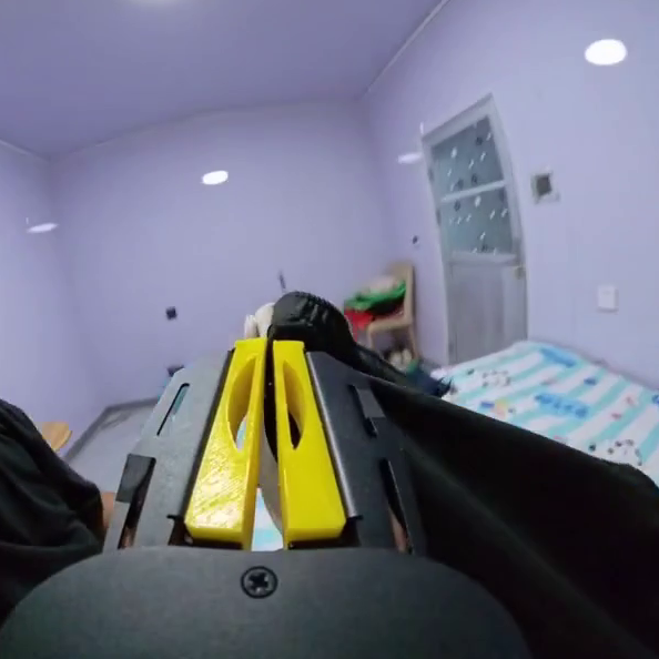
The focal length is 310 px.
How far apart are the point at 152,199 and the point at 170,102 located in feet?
2.718

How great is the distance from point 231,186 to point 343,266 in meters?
1.185

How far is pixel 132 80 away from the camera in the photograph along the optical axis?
1.439m

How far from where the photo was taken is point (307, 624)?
0.122 ft

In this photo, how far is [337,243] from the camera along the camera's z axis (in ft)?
8.899

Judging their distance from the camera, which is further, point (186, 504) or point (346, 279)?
point (346, 279)

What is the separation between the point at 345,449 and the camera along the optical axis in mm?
77

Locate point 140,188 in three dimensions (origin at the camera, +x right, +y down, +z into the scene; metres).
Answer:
(-1.548, -1.239, 2.179)

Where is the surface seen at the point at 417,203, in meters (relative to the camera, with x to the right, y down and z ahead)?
(0.698, -0.949, 2.282)

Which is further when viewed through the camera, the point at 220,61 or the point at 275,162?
the point at 275,162

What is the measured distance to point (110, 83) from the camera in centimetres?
136.9

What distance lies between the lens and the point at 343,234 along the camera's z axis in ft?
8.905

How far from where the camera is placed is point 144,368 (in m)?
2.451

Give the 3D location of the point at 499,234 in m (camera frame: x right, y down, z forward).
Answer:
(0.961, -0.519, 1.600)

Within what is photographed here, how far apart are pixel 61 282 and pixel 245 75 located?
229.2cm

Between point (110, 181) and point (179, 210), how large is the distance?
2.340 feet

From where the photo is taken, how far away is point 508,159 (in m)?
1.362

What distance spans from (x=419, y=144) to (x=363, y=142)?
2.544 ft

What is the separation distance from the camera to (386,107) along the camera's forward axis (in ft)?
7.302

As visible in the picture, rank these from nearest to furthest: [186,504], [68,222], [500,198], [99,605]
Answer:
[99,605] → [186,504] → [500,198] → [68,222]

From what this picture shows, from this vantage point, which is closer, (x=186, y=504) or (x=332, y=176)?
(x=186, y=504)

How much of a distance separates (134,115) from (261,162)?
114.6 cm

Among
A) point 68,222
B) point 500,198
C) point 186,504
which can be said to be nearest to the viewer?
point 186,504
